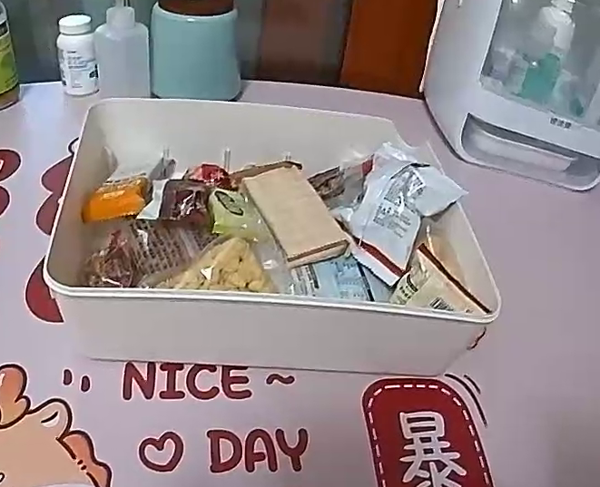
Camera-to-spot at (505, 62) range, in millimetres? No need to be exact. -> About 597 millimeters
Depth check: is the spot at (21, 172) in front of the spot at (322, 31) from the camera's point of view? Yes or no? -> Yes
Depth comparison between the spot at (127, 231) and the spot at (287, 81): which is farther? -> The spot at (287, 81)
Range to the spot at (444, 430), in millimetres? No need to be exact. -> About 398 millimeters
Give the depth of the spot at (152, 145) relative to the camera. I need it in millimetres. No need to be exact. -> About 520 millimeters
